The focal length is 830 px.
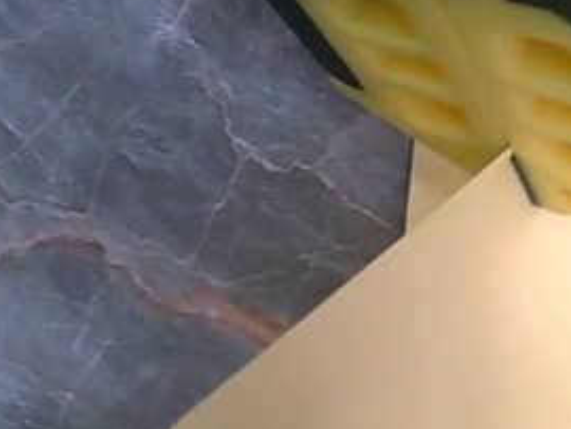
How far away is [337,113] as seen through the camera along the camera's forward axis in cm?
15.8

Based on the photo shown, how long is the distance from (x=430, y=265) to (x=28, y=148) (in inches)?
2.80

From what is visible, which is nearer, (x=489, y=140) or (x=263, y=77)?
(x=489, y=140)

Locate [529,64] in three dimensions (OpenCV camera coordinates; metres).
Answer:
(0.025, -0.015, 0.088)

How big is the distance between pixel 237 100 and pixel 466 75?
0.200ft

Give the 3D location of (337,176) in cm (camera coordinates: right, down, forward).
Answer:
(0.9, -0.7, 15.4)

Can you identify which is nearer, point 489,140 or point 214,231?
point 489,140

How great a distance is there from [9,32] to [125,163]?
3.0 centimetres

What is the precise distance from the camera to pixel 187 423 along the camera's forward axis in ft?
0.426

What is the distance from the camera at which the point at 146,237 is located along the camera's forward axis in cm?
13.7

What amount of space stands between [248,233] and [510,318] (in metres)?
0.048

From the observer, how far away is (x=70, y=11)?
0.474 ft

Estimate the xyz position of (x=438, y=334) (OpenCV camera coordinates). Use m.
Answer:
(0.026, 0.021, 0.145)

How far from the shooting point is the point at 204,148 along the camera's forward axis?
0.146m

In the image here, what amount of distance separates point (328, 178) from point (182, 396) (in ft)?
0.158

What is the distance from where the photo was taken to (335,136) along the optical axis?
0.156 metres

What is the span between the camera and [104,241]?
13.5 centimetres

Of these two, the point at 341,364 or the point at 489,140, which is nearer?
the point at 489,140

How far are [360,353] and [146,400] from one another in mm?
37

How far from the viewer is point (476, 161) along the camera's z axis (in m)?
0.125

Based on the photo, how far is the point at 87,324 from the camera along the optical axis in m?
0.129
